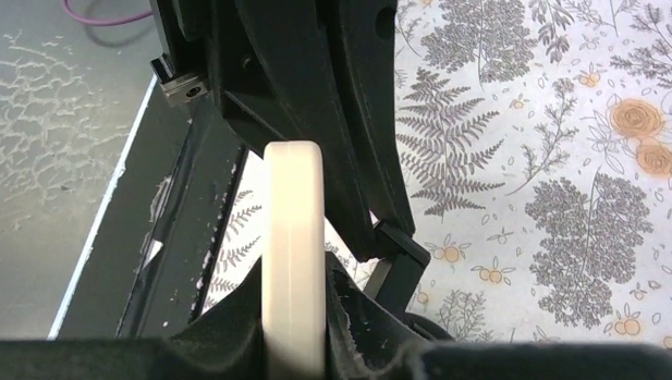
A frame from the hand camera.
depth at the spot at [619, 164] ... 15.8 inches
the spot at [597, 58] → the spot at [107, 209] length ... 19.0 inches
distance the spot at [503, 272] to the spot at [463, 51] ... 8.8 inches
